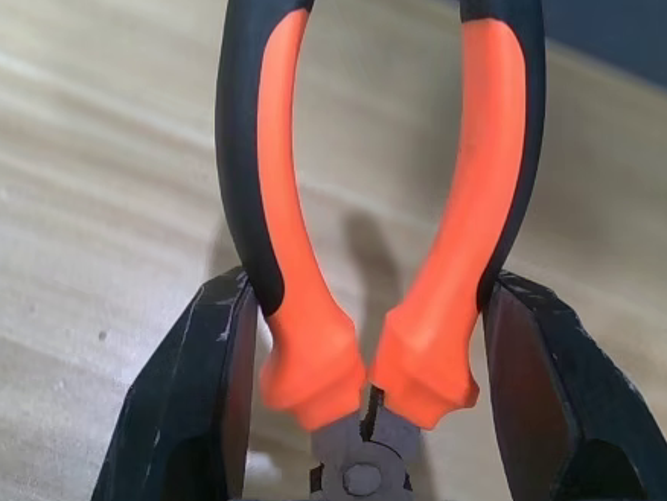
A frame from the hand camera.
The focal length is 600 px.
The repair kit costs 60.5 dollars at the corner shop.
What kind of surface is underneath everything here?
It is a light-coloured surface with a wood-grain look.
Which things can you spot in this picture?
I can see a pair of pliers with orange and black handles, two dark gripper fingers and a pale wood-grain surface.
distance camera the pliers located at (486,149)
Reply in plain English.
The depth is 4.2 in.
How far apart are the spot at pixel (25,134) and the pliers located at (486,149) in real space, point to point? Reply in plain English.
Approximately 6.0 in.
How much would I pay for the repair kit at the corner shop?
60.5 dollars
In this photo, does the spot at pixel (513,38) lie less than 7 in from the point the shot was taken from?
yes
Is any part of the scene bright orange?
Yes, there is bright orange in the scene.
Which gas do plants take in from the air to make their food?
Carbon dioxide
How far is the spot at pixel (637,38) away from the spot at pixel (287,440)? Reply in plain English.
Approximately 7.6 in.
